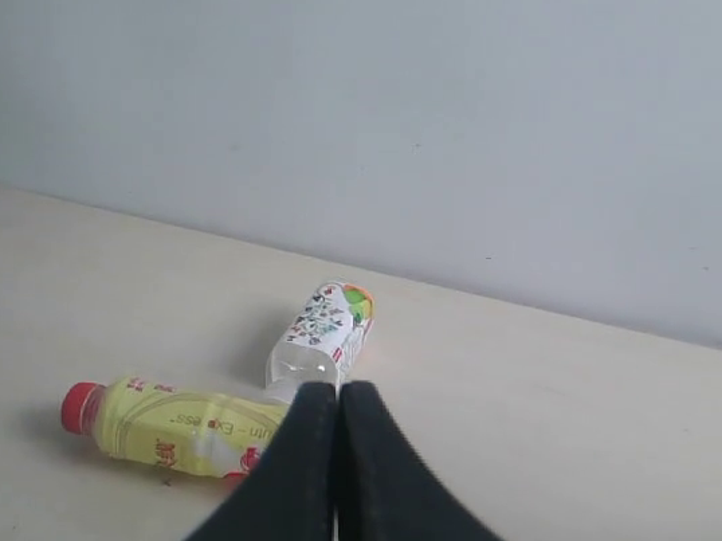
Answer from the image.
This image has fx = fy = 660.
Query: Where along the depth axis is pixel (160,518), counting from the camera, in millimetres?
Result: 489mm.
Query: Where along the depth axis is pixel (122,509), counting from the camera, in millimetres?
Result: 494mm.
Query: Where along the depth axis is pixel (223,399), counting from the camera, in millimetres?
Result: 511mm.
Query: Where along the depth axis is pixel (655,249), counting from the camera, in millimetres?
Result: 688mm.
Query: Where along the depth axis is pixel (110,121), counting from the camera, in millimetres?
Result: 863mm.
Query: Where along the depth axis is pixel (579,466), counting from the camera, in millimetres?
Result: 551mm.
